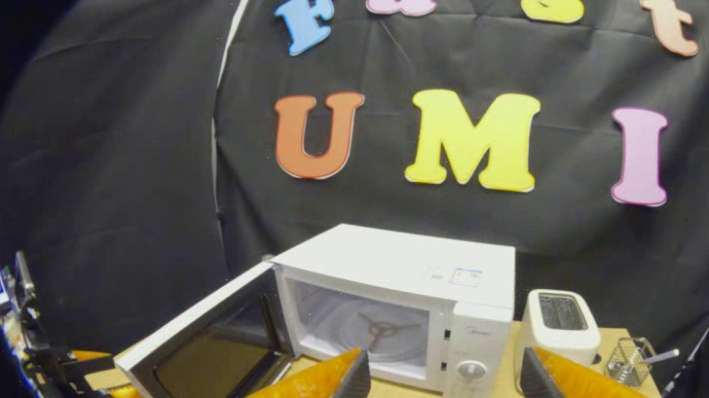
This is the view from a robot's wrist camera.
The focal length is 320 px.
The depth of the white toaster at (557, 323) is 39.9 cm.
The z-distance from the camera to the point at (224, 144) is 117.6 cm.
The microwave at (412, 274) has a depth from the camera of 46.3 cm.
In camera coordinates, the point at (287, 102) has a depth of 100.7 cm.
